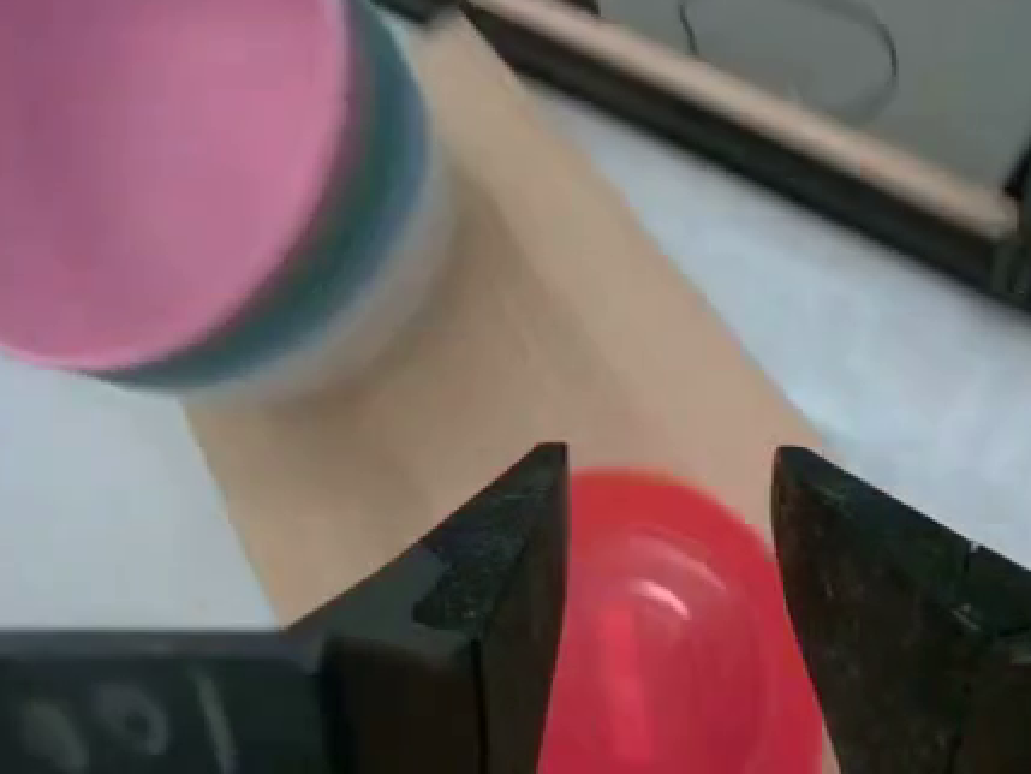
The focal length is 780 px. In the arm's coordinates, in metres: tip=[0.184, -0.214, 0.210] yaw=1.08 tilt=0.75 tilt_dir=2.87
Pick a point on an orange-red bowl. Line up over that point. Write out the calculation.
Orange-red bowl: at (662, 628)
Where the gripper would land: (726, 575)
Error right in the image ≈ -0.023 m
Error up in the image ≈ -0.017 m
Image right, in the arm's axes = (cos(yaw), sin(yaw)) = (cos(1.08), sin(1.08)) = (0.471, 0.882)
Image up, in the arm's axes = (-sin(yaw), cos(yaw)) = (-0.882, 0.471)
Move = error right · image right + error up · image up = -0.023 · (0.471, 0.882) + (-0.017) · (-0.882, 0.471) = (0.004, -0.028) m
New position = tip + move = (0.184, -0.214) + (0.004, -0.028) = (0.188, -0.242) m
Length of the move = √(0.004² + (-0.028)²) = 0.028 m
Lined up already (within 0.02 m)? 0.028 ≥ 0.02, so no
